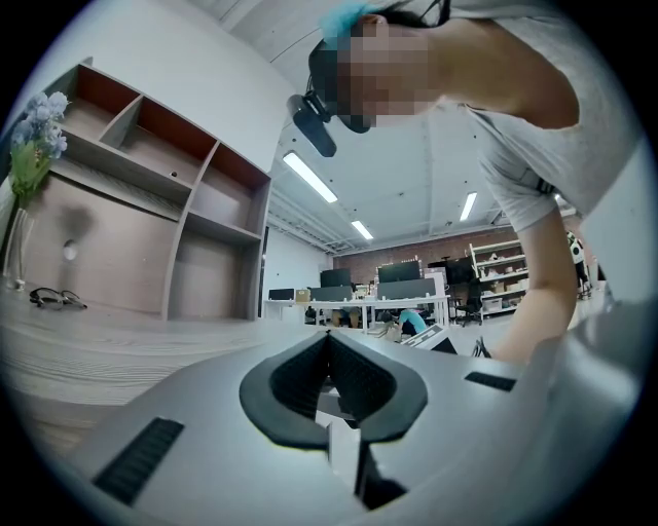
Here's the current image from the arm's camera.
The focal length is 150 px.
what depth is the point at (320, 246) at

That's 192.3 inches.

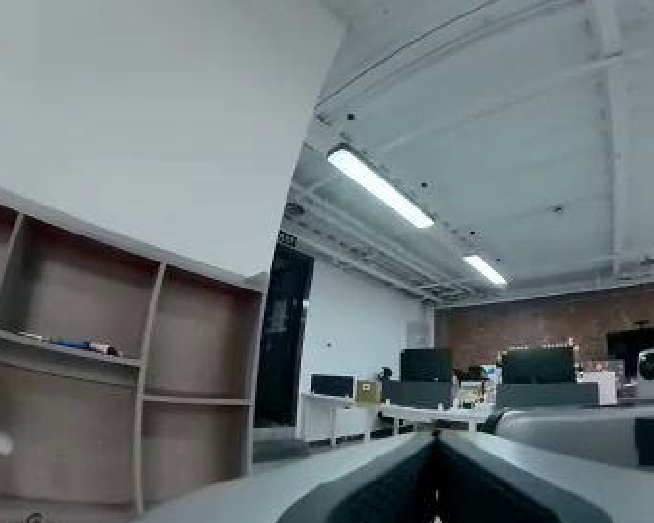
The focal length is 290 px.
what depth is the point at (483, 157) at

That's 89.3 inches.

